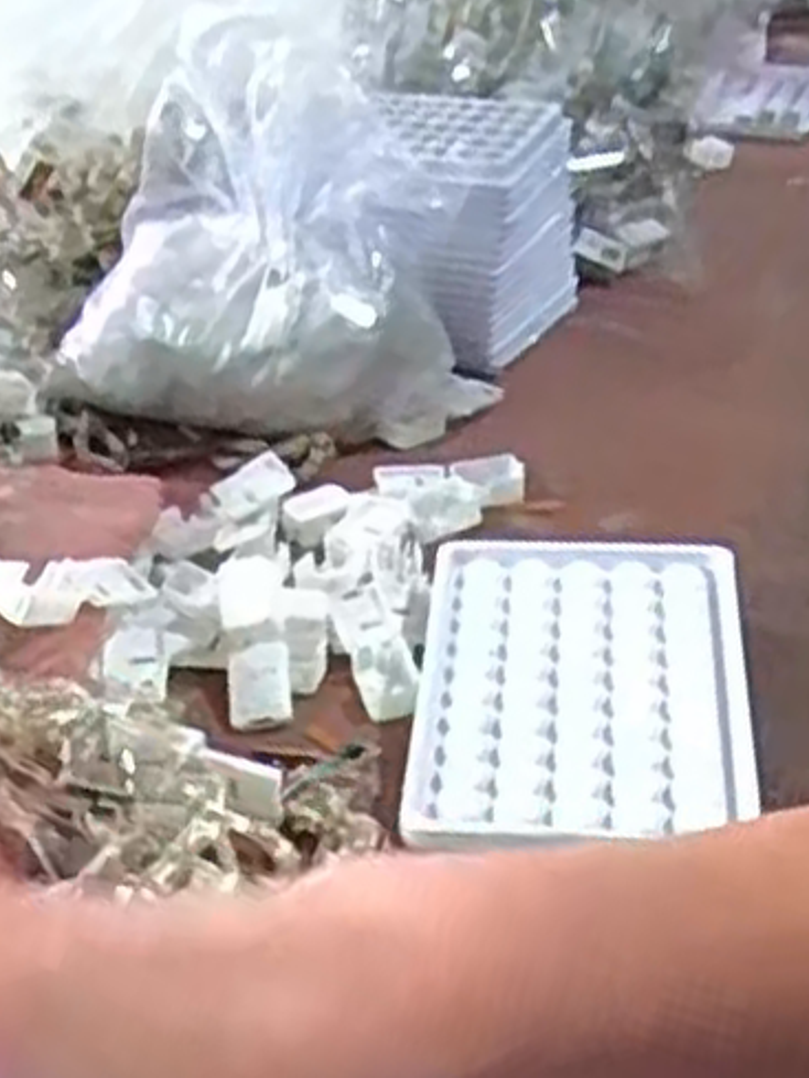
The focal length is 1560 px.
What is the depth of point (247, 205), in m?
0.58
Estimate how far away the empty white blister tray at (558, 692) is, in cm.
46.8
